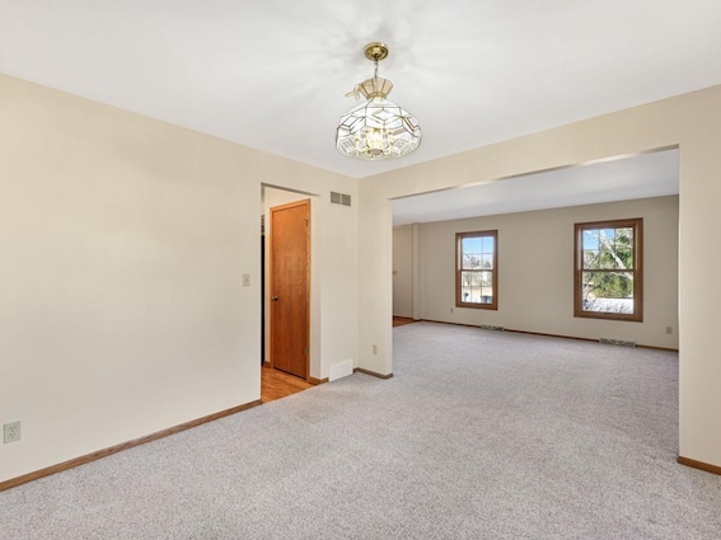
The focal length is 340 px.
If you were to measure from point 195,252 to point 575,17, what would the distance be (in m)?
2.88

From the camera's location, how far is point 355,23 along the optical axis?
1622 millimetres

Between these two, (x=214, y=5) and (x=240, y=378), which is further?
(x=240, y=378)

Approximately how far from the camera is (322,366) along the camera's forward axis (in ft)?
12.7

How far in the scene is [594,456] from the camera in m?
2.43

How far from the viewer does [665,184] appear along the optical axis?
4.85 meters

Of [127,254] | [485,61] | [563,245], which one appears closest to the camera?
[485,61]

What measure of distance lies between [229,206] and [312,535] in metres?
2.52

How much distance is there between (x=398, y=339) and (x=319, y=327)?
2.81 m

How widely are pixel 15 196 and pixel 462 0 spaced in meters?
2.70

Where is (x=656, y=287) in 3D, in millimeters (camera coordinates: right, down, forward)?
(4796, 288, 5653)

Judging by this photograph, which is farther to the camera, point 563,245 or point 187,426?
point 563,245

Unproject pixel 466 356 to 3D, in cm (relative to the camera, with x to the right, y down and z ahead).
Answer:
(158, 130, 517)

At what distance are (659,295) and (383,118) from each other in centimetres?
620

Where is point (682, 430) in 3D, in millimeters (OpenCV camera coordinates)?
(2162, 1079, 2351)

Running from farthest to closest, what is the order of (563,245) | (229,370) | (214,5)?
(563,245), (229,370), (214,5)

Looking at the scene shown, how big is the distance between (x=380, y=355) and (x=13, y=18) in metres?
3.86

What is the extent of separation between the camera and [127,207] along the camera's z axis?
247 cm

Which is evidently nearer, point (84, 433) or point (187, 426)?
point (84, 433)

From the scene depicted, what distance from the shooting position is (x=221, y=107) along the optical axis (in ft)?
8.02

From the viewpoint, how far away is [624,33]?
1741 mm

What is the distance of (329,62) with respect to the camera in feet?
6.31

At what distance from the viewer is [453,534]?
170 cm
